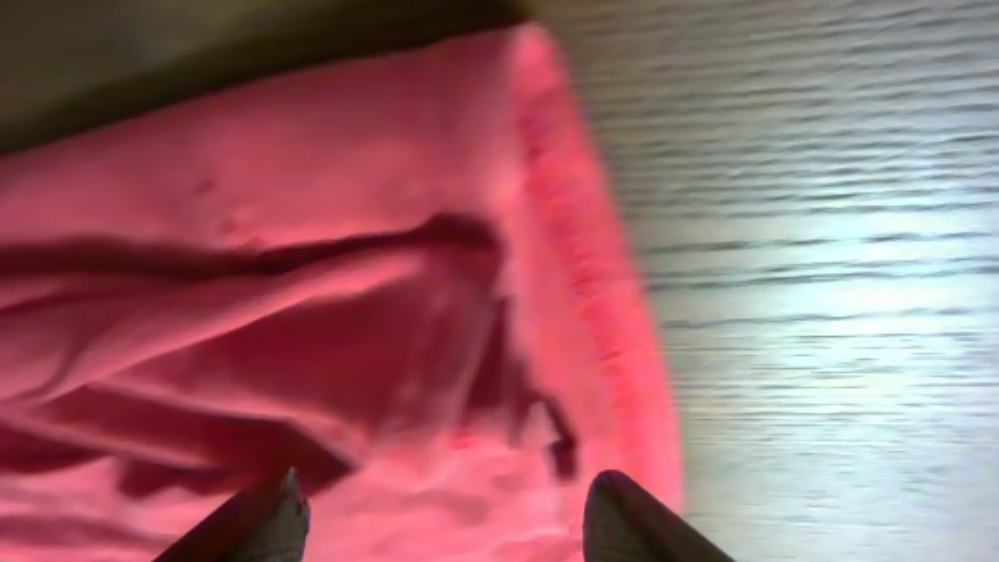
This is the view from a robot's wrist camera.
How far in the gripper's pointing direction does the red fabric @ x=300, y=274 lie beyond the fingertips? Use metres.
Approx. 0.05 m.
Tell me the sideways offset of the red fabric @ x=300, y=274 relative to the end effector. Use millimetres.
Left: 30 mm.
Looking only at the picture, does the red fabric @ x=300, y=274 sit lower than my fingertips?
No.
